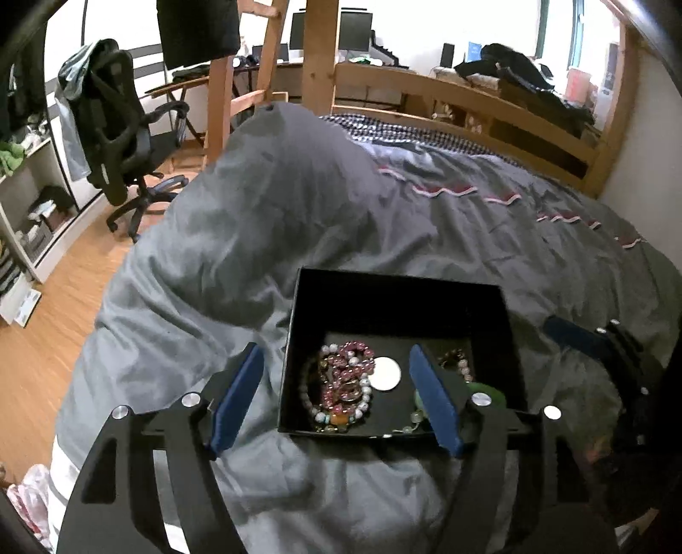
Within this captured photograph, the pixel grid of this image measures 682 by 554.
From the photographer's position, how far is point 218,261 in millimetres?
180

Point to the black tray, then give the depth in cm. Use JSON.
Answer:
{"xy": [397, 294], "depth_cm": 20.6}

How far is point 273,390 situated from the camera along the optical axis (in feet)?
0.60

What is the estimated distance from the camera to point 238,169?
182 mm

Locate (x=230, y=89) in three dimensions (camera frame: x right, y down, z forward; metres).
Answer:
(-0.224, -0.403, 0.402)

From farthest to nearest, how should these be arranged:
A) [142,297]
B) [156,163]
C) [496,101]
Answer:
1. [156,163]
2. [496,101]
3. [142,297]

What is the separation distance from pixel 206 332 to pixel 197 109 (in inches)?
90.07

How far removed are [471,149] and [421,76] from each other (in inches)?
10.11

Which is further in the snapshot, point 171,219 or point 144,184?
point 144,184

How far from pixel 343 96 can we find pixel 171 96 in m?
1.31

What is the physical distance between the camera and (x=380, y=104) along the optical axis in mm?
1533

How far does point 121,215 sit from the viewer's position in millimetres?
1209

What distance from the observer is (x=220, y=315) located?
0.19m

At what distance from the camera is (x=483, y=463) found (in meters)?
0.05

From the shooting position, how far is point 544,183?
47.0cm

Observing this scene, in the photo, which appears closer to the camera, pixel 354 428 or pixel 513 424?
pixel 513 424

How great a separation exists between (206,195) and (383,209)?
200 mm

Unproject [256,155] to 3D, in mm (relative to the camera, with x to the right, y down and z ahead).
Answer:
(-67, -103, 188)

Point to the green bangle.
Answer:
[492, 391]
